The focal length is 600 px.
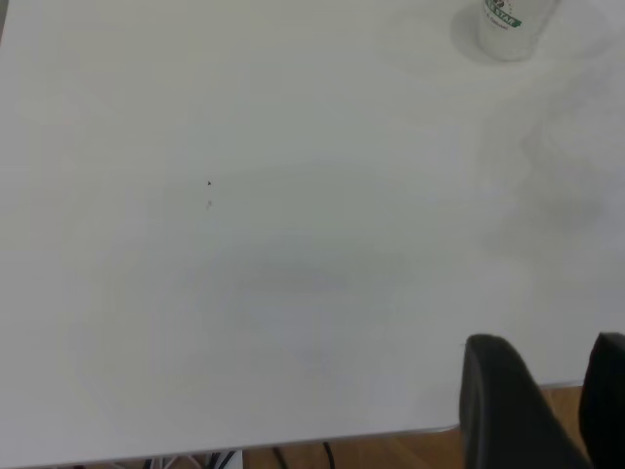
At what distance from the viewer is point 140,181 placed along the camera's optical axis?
55.9 centimetres

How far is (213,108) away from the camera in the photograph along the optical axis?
1.946 ft

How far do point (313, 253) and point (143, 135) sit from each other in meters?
0.209

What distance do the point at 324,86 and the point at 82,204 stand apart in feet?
0.847

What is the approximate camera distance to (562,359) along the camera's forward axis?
1.575ft

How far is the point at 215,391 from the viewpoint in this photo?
1.560 feet

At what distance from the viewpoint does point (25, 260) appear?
0.527m

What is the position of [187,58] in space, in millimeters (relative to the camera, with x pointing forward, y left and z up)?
(621, 135, 190)

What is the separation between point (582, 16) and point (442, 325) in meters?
0.378

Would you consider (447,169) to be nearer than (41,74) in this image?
Yes

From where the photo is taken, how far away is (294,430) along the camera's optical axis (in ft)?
1.514

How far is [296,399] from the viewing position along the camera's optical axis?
47.2 cm

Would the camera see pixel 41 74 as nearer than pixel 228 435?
No

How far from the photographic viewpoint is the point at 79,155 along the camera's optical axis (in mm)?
573

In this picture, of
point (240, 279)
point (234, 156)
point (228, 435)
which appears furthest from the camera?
point (234, 156)

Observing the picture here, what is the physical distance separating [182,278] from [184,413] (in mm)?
114

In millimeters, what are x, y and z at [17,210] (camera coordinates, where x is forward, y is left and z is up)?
(549, 274, 28)

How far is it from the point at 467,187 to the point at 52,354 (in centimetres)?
38.5

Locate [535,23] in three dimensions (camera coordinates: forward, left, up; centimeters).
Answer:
(56.2, -20.1, 20.3)

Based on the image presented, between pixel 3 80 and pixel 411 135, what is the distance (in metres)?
0.416

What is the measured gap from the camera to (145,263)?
0.524m

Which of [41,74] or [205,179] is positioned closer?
[205,179]

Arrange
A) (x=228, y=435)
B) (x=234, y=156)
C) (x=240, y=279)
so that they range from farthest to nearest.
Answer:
(x=234, y=156)
(x=240, y=279)
(x=228, y=435)
